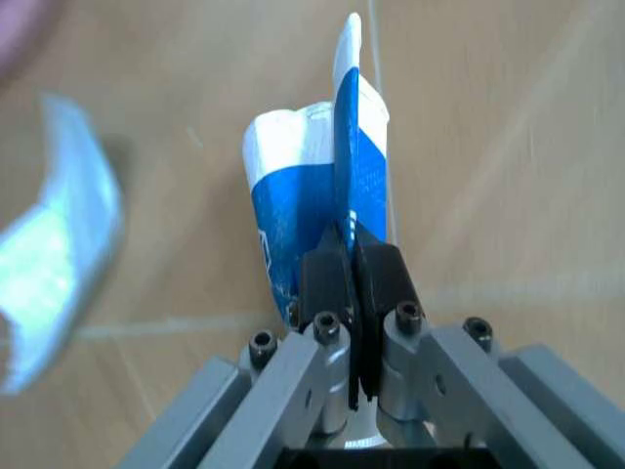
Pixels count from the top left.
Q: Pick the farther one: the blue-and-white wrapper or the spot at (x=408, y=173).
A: Checking the blue-and-white wrapper against the spot at (x=408, y=173), the farther from the camera turns out to be the spot at (x=408, y=173).
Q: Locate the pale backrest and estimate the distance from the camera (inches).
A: I don't see any pale backrest in this image.
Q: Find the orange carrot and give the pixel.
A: I'd need a view that shows the orange carrot, and this one doesn't.
